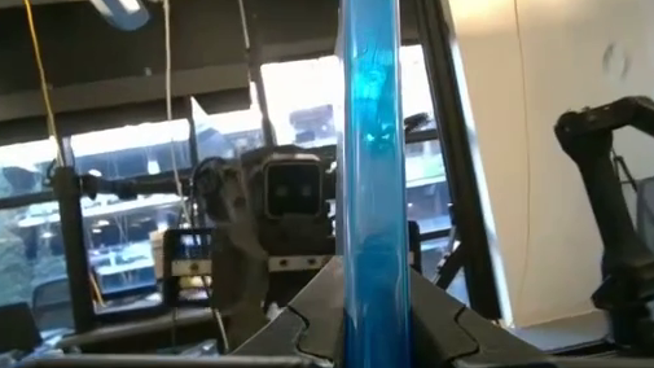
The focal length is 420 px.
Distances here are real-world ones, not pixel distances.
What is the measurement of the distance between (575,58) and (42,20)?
360.5cm

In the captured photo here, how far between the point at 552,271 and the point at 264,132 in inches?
85.67

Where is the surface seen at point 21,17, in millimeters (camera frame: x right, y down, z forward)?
(-2189, -1191, 3021)

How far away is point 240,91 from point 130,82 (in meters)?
0.79

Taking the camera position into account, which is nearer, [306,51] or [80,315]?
[80,315]

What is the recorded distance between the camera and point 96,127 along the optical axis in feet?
9.95

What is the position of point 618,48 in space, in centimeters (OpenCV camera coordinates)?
(169.5, -78.7, 245.5)

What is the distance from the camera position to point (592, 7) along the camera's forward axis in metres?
2.49

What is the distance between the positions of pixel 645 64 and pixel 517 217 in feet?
3.63

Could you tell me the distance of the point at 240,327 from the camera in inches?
10.96

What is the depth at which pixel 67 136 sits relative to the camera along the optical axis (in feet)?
9.87

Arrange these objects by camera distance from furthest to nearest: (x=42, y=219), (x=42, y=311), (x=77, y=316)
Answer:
(x=42, y=219) → (x=42, y=311) → (x=77, y=316)

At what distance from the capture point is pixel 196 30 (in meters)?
3.18

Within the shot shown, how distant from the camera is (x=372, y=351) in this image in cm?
6.9

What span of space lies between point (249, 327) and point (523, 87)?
2.73m

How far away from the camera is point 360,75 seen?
8.4cm

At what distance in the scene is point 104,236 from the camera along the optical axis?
2860 mm

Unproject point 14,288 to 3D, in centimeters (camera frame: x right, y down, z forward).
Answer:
(-215.8, 72.0, 283.5)

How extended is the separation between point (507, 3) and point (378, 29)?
9.650ft

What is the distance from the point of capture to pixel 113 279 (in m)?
2.81

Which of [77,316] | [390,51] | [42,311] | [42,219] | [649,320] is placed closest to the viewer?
[390,51]

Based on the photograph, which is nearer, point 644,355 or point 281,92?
point 644,355
